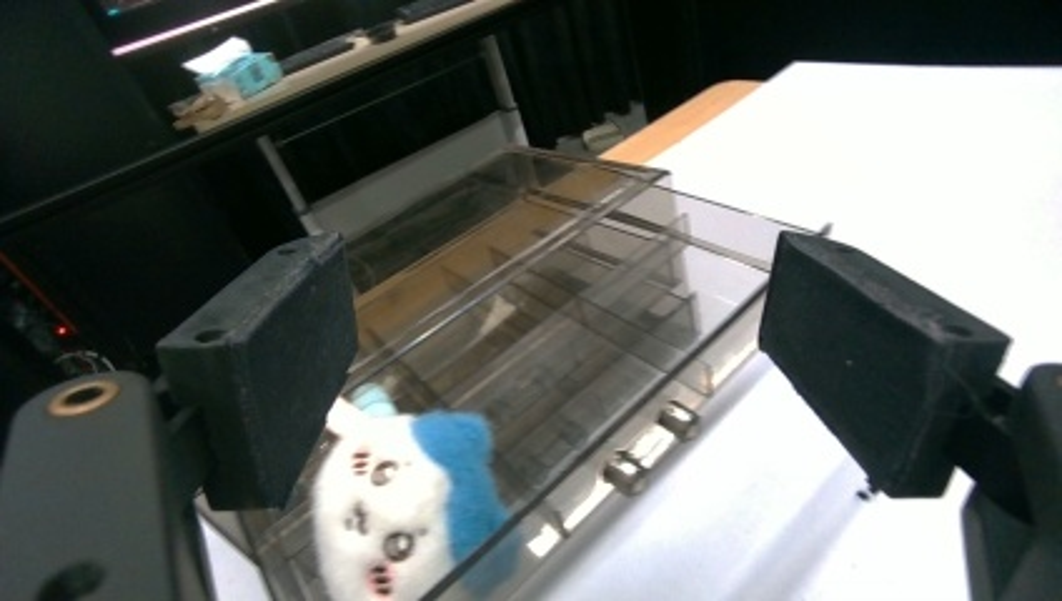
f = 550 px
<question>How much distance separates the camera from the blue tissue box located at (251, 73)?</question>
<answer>It's 108.2 cm away.</answer>
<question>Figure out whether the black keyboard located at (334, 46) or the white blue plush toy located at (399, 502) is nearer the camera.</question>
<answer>the white blue plush toy</answer>
